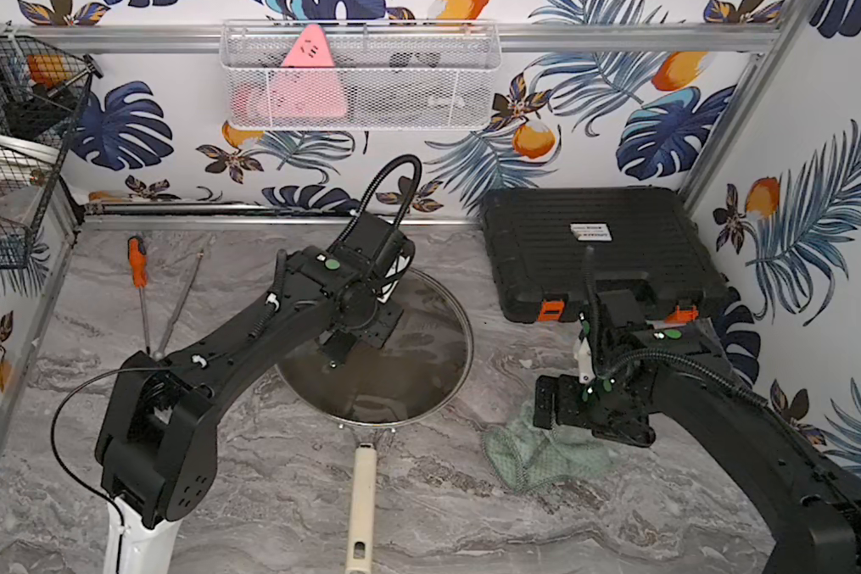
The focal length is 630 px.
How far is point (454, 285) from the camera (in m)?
1.157
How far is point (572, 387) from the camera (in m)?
0.791
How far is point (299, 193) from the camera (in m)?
1.254
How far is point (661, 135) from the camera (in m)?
1.113
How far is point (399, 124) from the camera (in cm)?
93.2
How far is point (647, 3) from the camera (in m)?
0.930
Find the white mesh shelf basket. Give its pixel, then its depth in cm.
(415, 70), 103.8 cm
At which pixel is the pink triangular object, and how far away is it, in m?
(308, 85), 0.881 m
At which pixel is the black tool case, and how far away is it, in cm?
(612, 253), 111.4 cm
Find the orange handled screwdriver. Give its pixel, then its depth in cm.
(136, 254), 116.0 cm
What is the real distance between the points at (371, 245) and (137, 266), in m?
0.595
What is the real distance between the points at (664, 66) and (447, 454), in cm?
70.1
